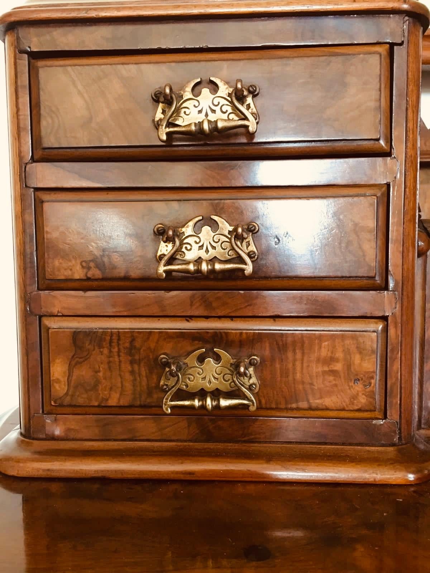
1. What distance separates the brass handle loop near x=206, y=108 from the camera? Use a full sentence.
The distance from the camera to the brass handle loop near x=206, y=108 comes out to 57.4 cm.
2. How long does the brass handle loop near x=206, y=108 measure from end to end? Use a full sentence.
The estimated length of the brass handle loop near x=206, y=108 is 7.3 cm.
